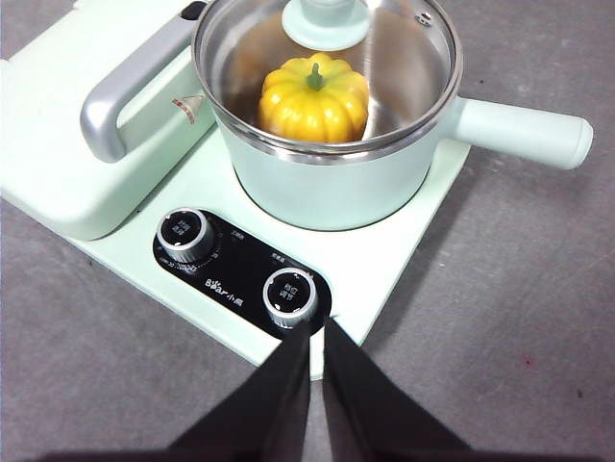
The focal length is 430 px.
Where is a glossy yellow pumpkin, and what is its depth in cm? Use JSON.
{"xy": [314, 98], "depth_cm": 28.8}
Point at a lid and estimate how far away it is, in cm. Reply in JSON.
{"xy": [406, 57], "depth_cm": 28.0}
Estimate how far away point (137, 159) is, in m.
0.300
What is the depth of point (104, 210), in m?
0.291
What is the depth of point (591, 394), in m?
0.300
